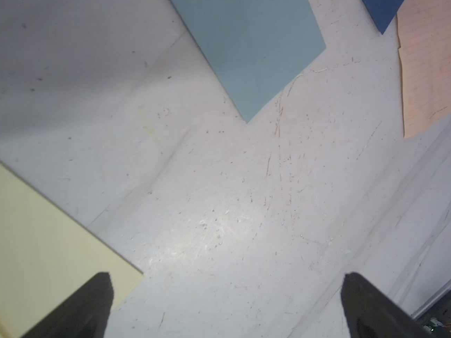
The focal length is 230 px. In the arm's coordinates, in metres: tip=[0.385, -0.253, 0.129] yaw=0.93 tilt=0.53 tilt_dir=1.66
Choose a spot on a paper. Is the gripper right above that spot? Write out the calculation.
Paper: pixel (432, 13)
Spot straight below the gripper: (178, 204)
Offset right in the image: about 0.318 m
Offset up in the image: about 0.185 m
Image right, in the arm's axes = (cos(yaw), sin(yaw)) = (cos(0.93), sin(0.93)) = (0.598, 0.802)
Image up, in the arm's axes = (-sin(yaw), cos(yaw)) = (-0.802, 0.598)
Move = offset right * image right + offset up * image up = 0.318 * (0.598, 0.802) + 0.185 * (-0.802, 0.598) = (0.042, 0.366) m
Target = tip + move = (0.385, -0.253) + (0.042, 0.366) = (0.427, 0.113) m
Distance to move = sqrt(0.042^2 + 0.366^2) = 0.368 m
Lined up (within 0.02 m)? 0.368 >= 0.02, so no
